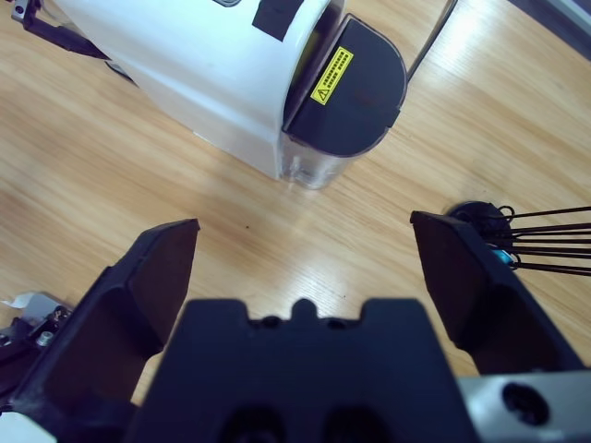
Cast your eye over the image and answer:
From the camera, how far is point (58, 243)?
1.122ft

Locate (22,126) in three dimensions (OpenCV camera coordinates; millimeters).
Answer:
(-362, -139, 340)

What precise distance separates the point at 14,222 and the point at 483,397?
1.623 ft

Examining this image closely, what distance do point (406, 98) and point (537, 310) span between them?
39.5 cm

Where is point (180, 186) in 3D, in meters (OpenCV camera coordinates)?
(-0.160, -0.062, 0.357)

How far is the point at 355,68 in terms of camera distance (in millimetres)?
206

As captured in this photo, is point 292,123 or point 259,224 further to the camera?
point 259,224

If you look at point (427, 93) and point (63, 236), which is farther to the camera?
point (427, 93)

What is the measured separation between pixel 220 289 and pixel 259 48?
28.2 centimetres

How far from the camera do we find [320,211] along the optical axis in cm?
37.3

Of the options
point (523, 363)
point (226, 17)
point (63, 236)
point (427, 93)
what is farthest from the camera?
point (427, 93)

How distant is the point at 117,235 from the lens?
1.144 ft

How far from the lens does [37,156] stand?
34.1 cm

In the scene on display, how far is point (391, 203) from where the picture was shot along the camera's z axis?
38.2cm

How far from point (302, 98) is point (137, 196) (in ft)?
0.868

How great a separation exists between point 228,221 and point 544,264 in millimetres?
453

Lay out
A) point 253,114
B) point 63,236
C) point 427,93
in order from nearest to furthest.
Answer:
1. point 253,114
2. point 63,236
3. point 427,93

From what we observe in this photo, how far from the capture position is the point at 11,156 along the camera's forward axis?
338mm

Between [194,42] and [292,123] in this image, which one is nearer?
[194,42]

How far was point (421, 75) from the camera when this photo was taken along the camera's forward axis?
0.388m

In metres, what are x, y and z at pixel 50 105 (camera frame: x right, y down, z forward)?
(-0.326, -0.166, 0.344)

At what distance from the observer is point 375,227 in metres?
0.379

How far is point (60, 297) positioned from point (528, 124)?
0.690 meters
